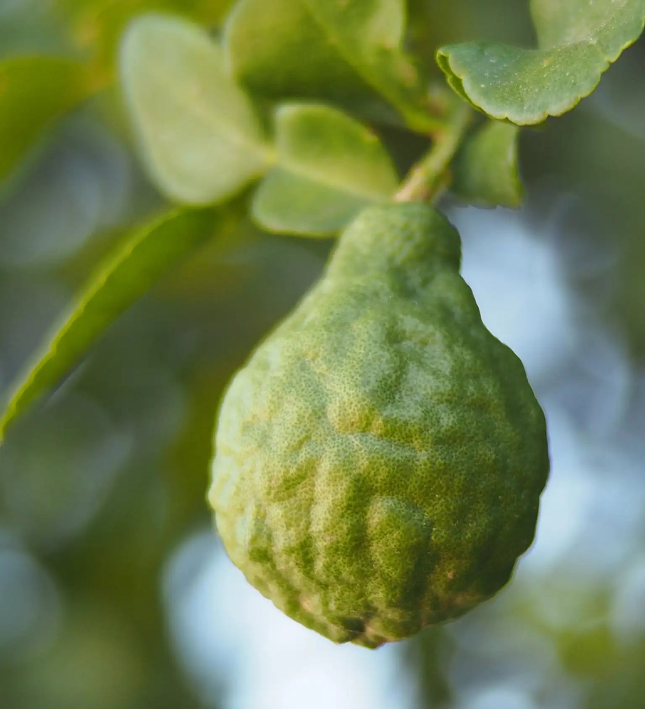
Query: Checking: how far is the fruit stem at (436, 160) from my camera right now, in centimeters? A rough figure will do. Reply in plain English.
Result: Along the camera's viewing axis, the fruit stem at (436, 160) is 22 cm out.
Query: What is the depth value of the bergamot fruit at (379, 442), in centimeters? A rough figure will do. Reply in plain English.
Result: Looking through the camera, the bergamot fruit at (379, 442) is about 19 cm away.
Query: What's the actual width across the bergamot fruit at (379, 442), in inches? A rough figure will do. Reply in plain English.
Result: The bergamot fruit at (379, 442) measures 2 in across.
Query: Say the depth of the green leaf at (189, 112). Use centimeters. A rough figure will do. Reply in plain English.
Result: Relative to the camera, the green leaf at (189, 112) sits at a depth of 24 cm.
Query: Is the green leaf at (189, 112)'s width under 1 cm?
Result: No
